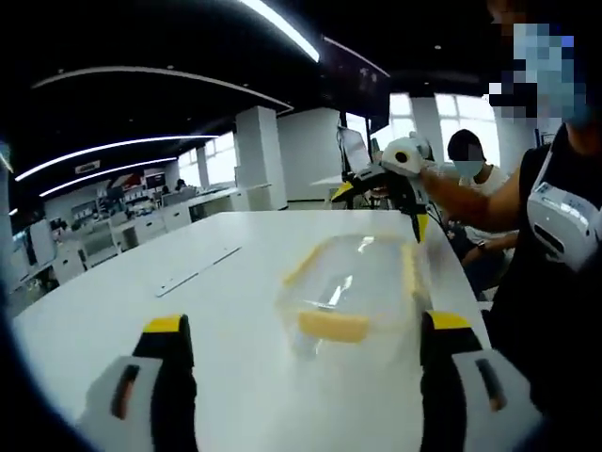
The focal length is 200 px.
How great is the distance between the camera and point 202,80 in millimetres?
2199

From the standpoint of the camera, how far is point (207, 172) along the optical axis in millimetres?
5612

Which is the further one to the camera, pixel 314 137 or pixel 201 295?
pixel 314 137

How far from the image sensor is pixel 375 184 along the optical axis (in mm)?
356

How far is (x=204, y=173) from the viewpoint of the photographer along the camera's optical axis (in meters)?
5.551

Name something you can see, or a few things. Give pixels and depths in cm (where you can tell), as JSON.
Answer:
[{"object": "person", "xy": [554, 245]}, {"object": "thin flat strip", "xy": [197, 272], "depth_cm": 42.7}, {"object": "clear plastic storage box", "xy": [354, 283]}, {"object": "white table", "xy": [141, 310]}]

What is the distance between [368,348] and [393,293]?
0.394ft

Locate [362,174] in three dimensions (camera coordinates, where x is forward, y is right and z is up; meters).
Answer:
(0.355, 0.106, 0.095)

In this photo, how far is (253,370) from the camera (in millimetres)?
178

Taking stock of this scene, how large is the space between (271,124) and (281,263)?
4.674 metres

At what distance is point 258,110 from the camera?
152.89 inches

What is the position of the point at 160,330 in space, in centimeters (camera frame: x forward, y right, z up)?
(7.0, -7.4, -5.4)

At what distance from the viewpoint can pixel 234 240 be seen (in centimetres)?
64.1

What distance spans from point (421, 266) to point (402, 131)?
4730 mm

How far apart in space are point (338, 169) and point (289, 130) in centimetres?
170.9

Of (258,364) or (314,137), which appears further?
(314,137)

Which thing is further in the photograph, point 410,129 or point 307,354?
point 410,129

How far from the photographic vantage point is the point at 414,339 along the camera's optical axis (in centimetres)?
18.7
